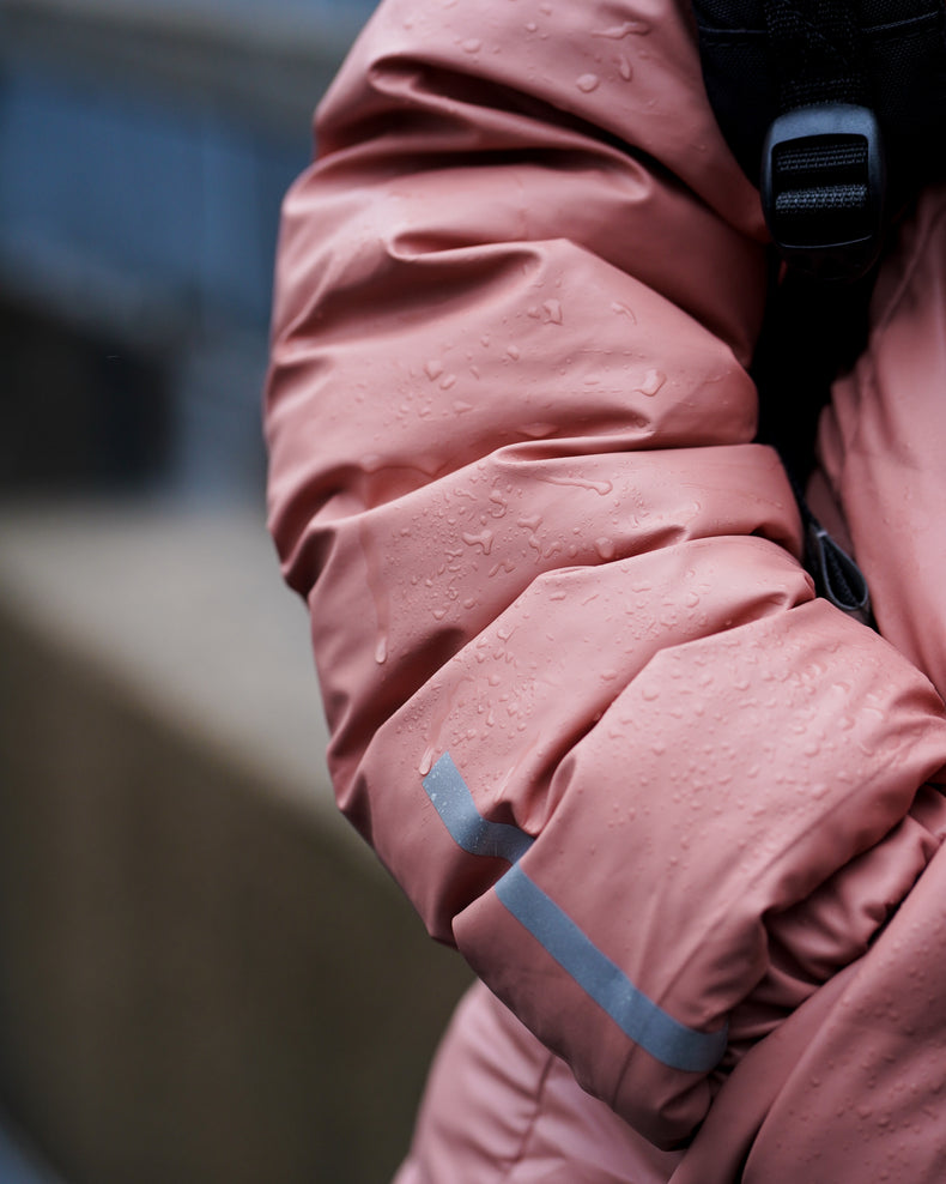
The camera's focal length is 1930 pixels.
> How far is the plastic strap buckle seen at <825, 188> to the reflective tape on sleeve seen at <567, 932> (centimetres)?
21.1 centimetres
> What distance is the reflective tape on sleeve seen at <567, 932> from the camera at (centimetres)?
49.9 centimetres
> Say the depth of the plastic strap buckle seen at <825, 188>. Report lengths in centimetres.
52.2 centimetres
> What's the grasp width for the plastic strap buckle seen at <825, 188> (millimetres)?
34 millimetres
